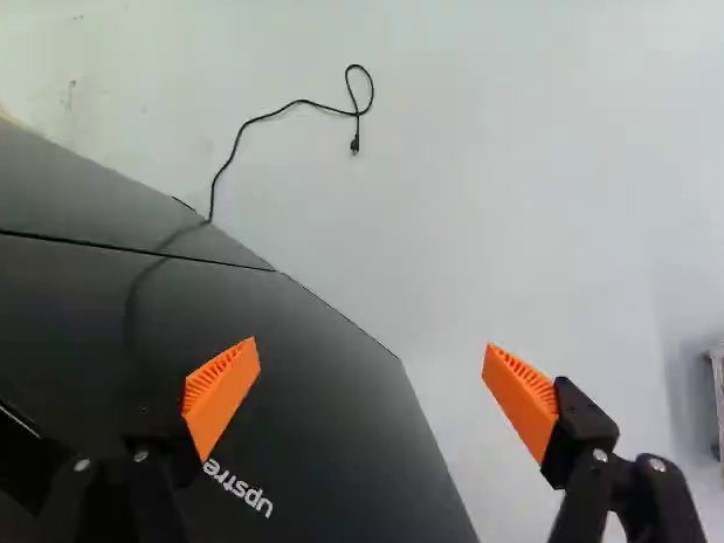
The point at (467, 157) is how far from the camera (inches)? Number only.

36.5

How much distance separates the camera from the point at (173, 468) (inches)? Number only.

3.9

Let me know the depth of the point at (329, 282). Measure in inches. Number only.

35.7

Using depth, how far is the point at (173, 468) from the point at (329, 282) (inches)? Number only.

31.8

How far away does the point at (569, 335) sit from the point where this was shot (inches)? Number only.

34.7

